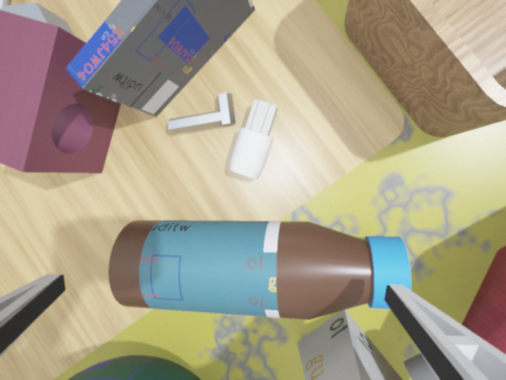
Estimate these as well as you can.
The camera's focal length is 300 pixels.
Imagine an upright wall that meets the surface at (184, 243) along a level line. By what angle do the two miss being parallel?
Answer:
49°
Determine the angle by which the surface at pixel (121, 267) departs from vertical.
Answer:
80°
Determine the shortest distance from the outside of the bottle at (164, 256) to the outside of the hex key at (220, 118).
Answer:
47 mm
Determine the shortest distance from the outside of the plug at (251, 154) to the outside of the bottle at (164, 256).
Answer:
21 mm
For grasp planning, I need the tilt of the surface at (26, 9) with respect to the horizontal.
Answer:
0°
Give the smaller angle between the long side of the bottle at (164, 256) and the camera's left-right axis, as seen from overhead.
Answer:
1°
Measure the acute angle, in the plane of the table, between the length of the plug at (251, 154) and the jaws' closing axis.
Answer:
74°
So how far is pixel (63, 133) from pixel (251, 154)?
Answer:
103 mm
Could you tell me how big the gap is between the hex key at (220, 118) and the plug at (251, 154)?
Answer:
4 mm
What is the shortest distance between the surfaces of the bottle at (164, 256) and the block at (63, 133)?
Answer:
42 mm
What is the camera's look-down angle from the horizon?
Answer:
78°
